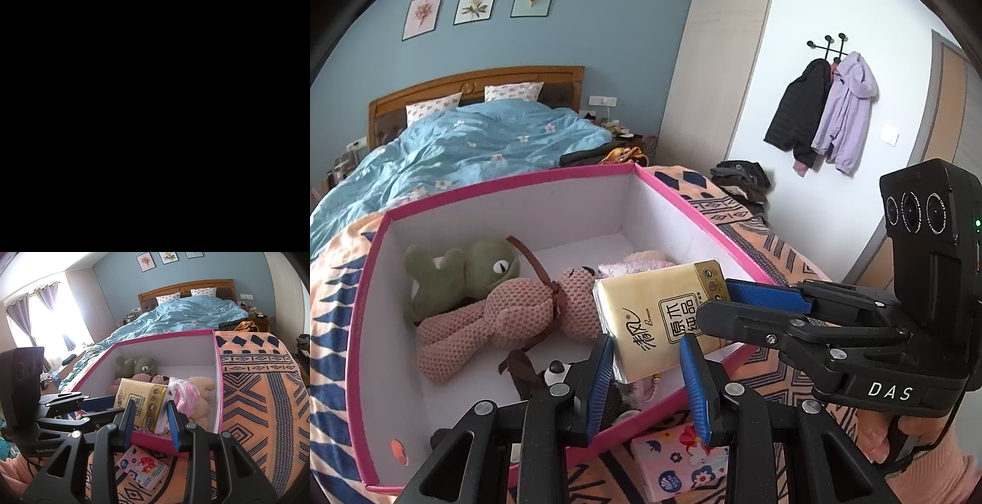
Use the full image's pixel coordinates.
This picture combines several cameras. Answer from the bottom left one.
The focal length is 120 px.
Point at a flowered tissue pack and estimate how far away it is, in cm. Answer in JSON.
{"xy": [143, 469], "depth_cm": 14.0}
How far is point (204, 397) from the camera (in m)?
0.200
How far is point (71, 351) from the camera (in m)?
2.038
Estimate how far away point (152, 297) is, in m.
1.832
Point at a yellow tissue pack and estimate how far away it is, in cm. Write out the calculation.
Pixel: (141, 401)
Endpoints: (136, 426), (148, 382)
Size in the image = sqrt((148 - 136)**2 + (426 - 382)**2) = 46 px
Physical size ~ 4.9 cm
Depth = focal length * physical size / size in the image = 120 * 4.9 / 46 = 12.8 cm
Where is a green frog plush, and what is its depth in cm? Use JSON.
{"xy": [139, 366], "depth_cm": 30.6}
